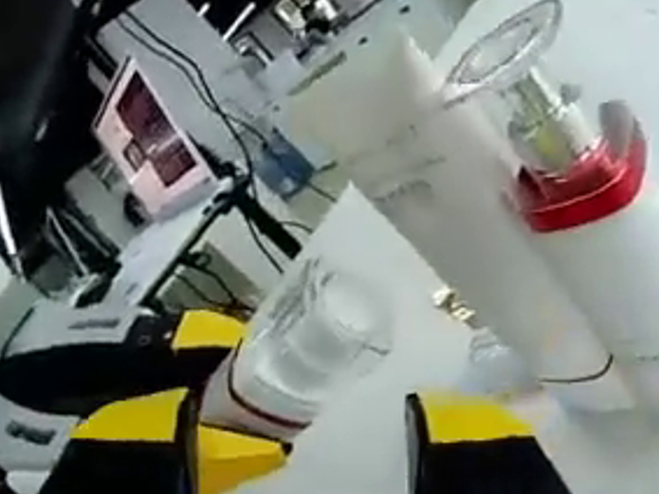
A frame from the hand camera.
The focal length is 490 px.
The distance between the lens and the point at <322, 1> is 4573 millimeters.
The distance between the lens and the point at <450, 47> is 871 millimeters.
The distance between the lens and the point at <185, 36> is 4009 millimeters.
